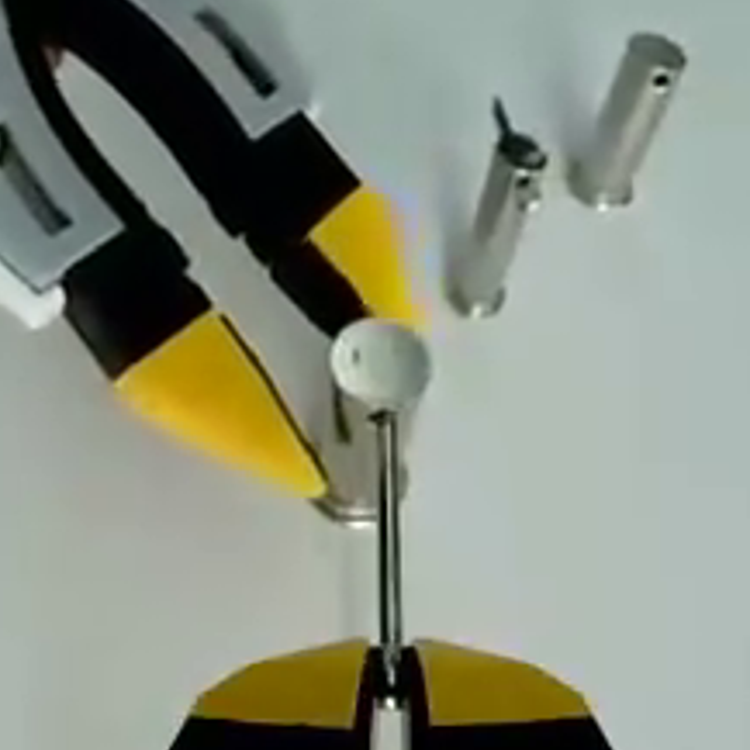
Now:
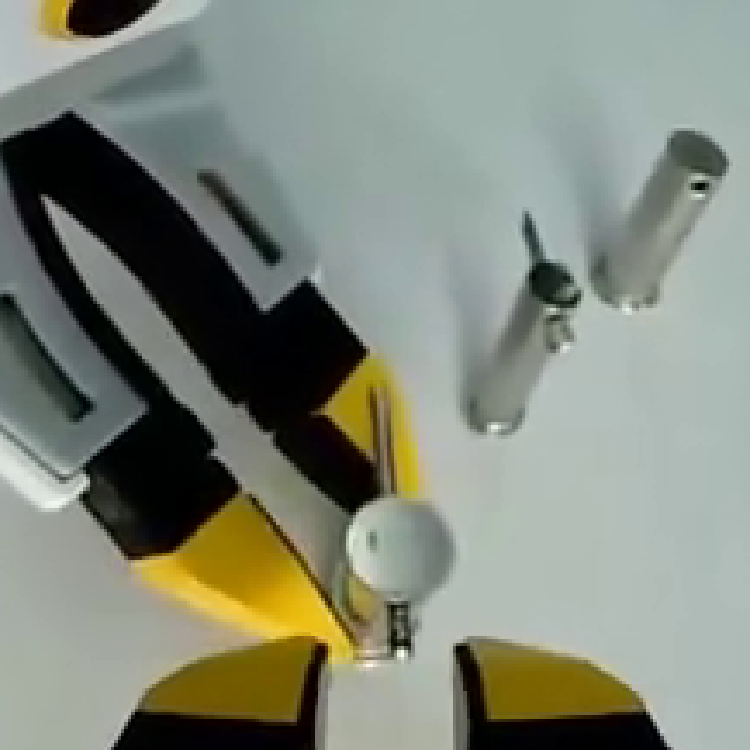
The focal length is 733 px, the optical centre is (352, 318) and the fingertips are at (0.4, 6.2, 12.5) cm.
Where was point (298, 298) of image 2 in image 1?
[290, 128]
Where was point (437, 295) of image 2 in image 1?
[425, 200]
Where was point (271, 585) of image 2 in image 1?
[244, 409]
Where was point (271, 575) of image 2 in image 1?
[243, 397]
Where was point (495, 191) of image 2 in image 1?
[475, 100]
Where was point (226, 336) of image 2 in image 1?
[216, 166]
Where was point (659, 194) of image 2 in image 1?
[624, 93]
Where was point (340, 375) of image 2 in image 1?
[329, 203]
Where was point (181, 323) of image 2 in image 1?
[179, 156]
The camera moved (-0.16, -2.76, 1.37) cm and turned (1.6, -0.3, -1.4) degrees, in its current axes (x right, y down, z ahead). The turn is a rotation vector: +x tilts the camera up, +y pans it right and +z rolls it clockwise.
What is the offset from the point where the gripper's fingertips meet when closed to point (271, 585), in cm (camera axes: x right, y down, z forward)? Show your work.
Same point in image 1: (244, 409)
Lens distortion: too large to triangulate
Depth by eye ≈ 13.3 cm
Right of the camera ≈ -1.5 cm
Down from the camera ≈ 5.1 cm
Offset = (right, down, depth) − fingertips = (-1.5, 5.1, 13.3) − (0.4, 6.2, 12.5) = (-1.9, -1.1, 0.8) cm
Between the fingers? maybe
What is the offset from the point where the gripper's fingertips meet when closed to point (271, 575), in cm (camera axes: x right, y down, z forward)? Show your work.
Same point in image 1: (243, 397)
Lens distortion: small
With the camera's turn undone = (243, 397) rotated by (-1.6, 0.3, 1.4) degrees = (244, 415)
Disparity in y = 415 − 575 = -160 px
Pixels from centre = 415 − 318 = 97 px
Depth = (focal length × move down − pixels from centre × move ahead) ÷ disparity = (733 × (-2.76) − 97 × 1.37) ÷ (-160) = (-2023.08 − 132.89) ÷ (-160) = -2155.97 ÷ (-160) = 13.5 cm
Right of the camera ≈ -1.6 cm
Down from the camera ≈ 4.9 cm
Offset = (right, down, depth) − fingertips = (-1.6, 4.9, 13.5) − (0.4, 6.2, 12.5) = (-2.0, -1.3, 1.0) cm
Between the fingers? maybe
